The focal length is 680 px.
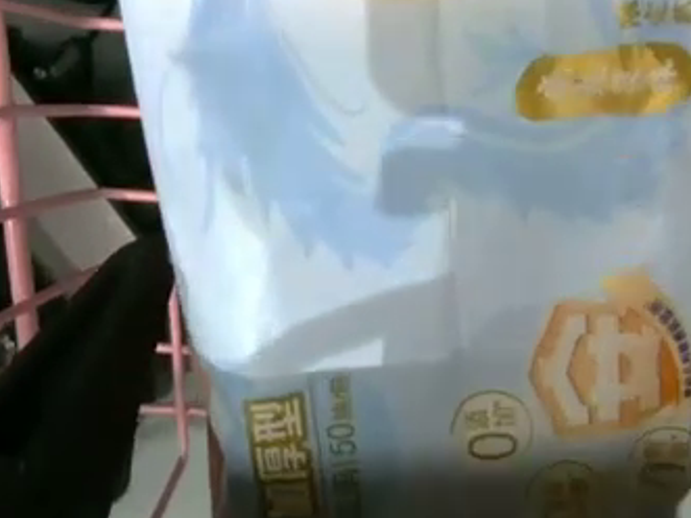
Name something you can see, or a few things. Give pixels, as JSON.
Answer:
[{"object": "packet", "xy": [443, 280]}]

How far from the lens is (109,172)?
64.6cm

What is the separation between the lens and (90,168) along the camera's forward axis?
2.045ft

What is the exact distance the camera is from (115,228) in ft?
2.03

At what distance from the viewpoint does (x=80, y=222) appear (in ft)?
2.05
